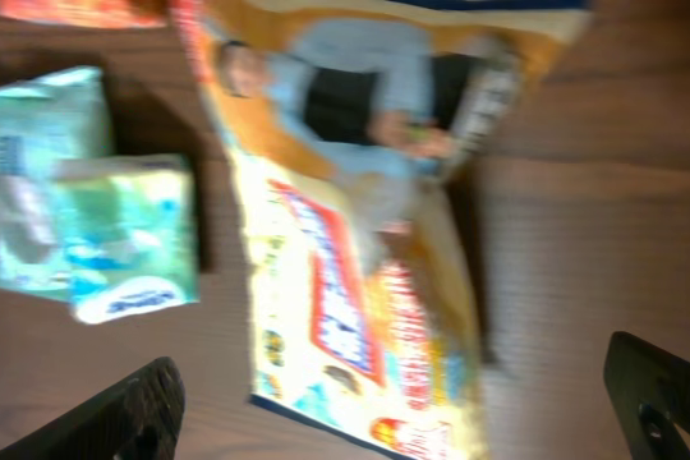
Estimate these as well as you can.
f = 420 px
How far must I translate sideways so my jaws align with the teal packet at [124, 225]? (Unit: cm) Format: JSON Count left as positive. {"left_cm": 11}
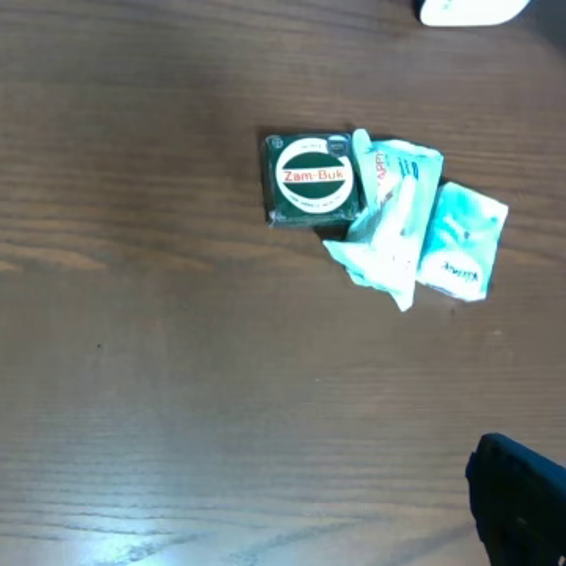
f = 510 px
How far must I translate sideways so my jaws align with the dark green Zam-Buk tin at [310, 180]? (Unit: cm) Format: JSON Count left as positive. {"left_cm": -7}
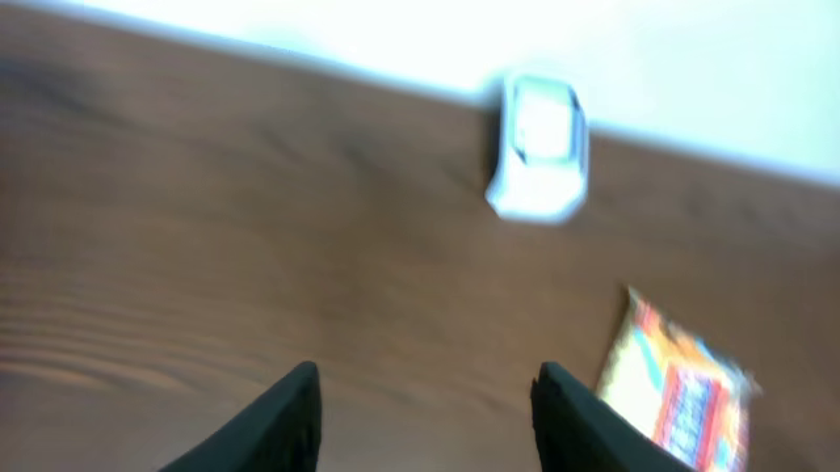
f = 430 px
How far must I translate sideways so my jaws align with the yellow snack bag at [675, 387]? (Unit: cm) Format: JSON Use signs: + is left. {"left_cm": -24}
